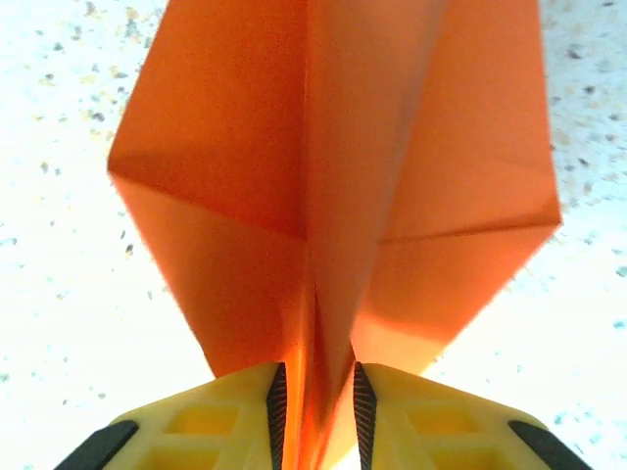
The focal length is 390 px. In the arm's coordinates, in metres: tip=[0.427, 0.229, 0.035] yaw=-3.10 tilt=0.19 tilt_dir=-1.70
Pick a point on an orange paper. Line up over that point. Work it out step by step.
Orange paper: at (331, 170)
Spot straight below the gripper: (320, 374)
Error right in the image: about 0.003 m
Error up in the image: about 0.050 m
Image right, in the arm's axes = (cos(yaw), sin(yaw)) = (cos(-3.10), sin(-3.10)) = (-0.999, -0.042)
Image up, in the arm's axes = (-sin(yaw), cos(yaw)) = (0.042, -0.999)
Move = error right * image right + error up * image up = 0.003 * (-0.999, -0.042) + 0.050 * (0.042, -0.999) = (-0.001, -0.050) m
Target = tip + move = (0.427, 0.229) + (-0.001, -0.050) = (0.426, 0.179) m
Distance to move = sqrt((-0.001)^2 + (-0.050)^2) = 0.050 m
Lined up before the move (within 0.02 m)? 0.050 >= 0.02, so no
